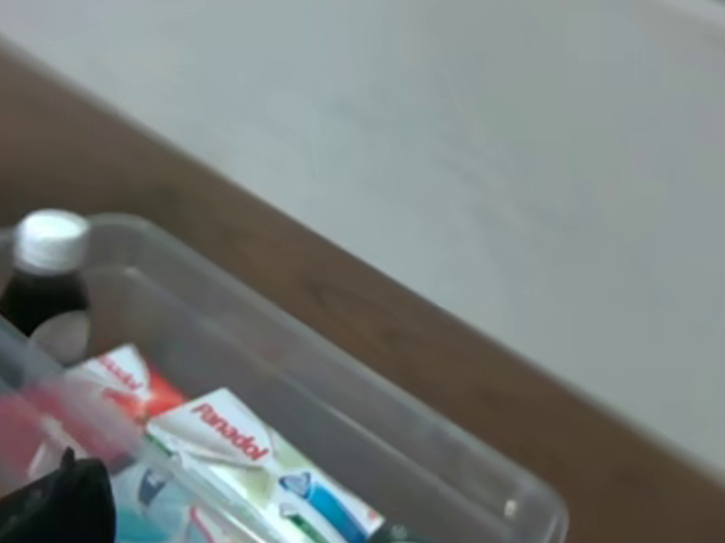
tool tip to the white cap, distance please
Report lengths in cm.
Approximately 31.0 centimeters.

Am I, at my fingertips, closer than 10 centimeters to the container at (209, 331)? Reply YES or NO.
NO.

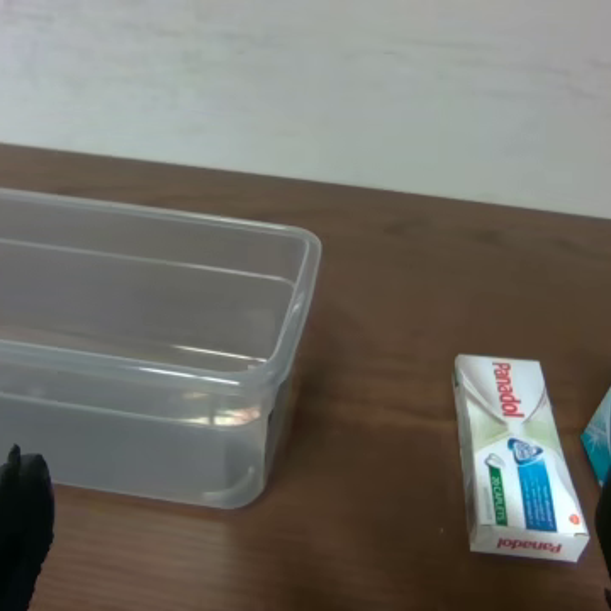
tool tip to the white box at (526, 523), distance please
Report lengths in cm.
Approximately 19.5 centimeters.

